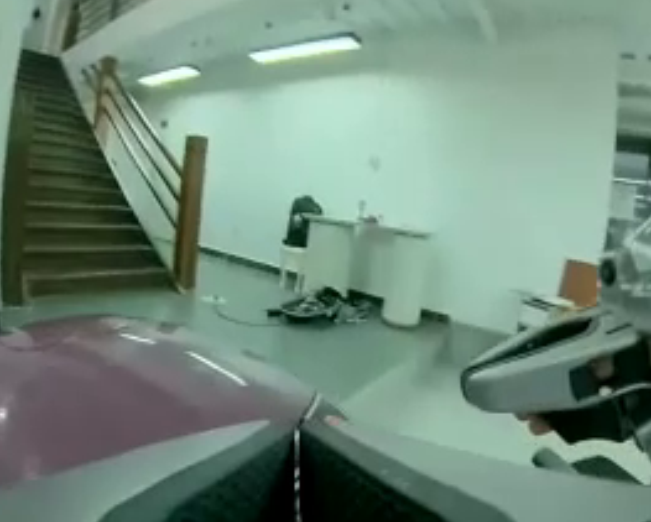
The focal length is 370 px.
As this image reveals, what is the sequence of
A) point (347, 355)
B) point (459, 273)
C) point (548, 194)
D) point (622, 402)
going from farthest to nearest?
point (459, 273), point (548, 194), point (347, 355), point (622, 402)

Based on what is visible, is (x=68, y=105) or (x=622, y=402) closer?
(x=622, y=402)

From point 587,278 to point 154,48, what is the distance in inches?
187.36

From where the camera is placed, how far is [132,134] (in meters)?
3.350

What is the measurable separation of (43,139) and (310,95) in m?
2.886

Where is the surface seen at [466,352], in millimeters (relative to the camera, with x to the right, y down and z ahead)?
(1120, 728, 2865)

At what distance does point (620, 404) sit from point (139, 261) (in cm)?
321.7

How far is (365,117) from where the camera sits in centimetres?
335.4

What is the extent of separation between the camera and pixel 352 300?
10.795ft

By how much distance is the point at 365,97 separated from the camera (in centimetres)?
333.2

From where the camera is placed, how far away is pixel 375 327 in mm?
2780

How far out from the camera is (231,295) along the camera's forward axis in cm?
298.7

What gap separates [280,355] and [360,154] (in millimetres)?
2116

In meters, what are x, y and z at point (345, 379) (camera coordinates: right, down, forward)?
(0.108, 0.619, 1.904)

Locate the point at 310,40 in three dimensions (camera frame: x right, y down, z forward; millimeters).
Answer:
(-102, -1906, 2915)

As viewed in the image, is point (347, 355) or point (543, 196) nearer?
point (347, 355)

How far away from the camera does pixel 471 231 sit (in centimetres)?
293.9

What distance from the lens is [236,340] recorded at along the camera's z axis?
2173mm

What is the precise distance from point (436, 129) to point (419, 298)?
1423 mm

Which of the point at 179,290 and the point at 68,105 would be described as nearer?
the point at 179,290

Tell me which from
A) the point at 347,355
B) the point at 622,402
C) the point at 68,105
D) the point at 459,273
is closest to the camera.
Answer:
the point at 622,402

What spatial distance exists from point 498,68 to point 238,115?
286.6 cm

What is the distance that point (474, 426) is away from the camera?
198.9 cm
